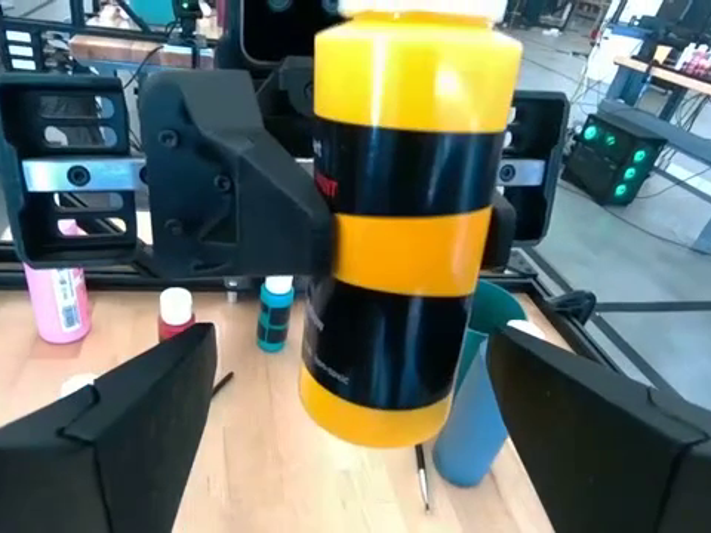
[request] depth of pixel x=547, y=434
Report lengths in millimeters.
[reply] 88 mm
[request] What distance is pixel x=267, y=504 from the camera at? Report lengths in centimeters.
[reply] 37.9 cm
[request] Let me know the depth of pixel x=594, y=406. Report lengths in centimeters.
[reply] 7.6 cm
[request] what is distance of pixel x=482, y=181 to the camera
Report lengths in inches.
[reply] 3.2 in
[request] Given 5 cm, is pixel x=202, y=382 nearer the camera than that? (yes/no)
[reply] no
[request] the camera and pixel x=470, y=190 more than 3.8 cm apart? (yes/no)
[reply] yes
